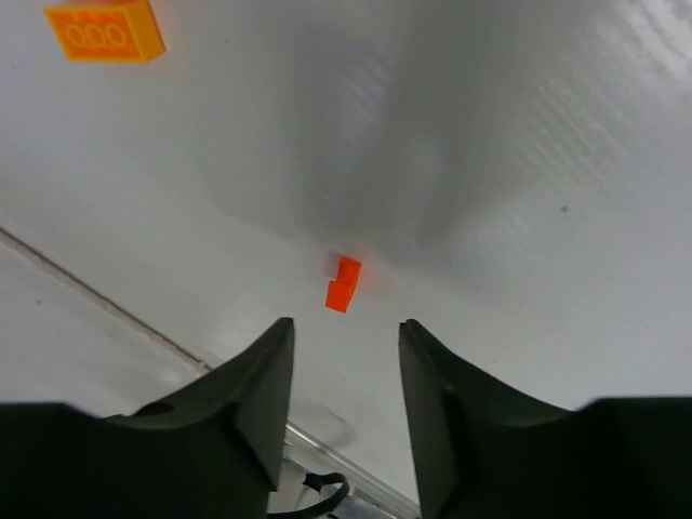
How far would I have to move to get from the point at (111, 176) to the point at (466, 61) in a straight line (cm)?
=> 15.6
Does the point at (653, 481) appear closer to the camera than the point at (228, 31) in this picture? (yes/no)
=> Yes.
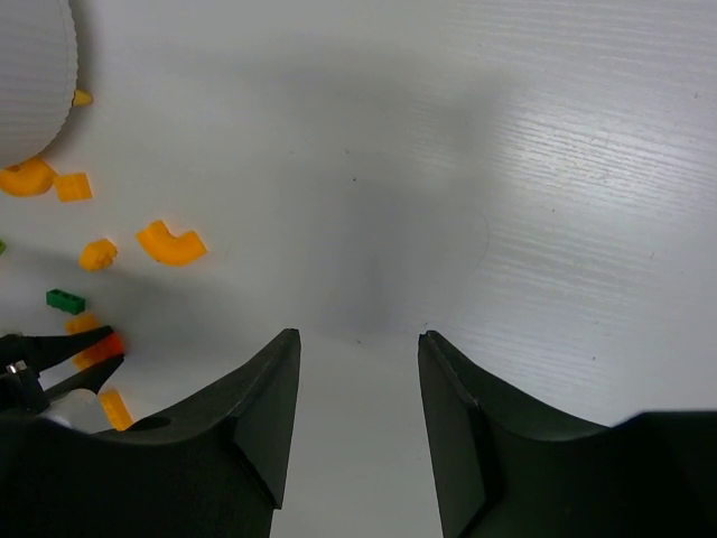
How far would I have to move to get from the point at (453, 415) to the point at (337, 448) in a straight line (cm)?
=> 21.5
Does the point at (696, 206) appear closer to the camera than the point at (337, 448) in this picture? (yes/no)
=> Yes.
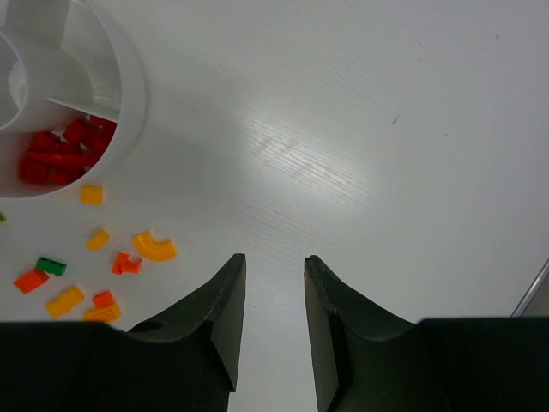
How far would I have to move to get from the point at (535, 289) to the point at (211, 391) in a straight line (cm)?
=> 49.5
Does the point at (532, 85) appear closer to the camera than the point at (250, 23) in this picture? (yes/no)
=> No.
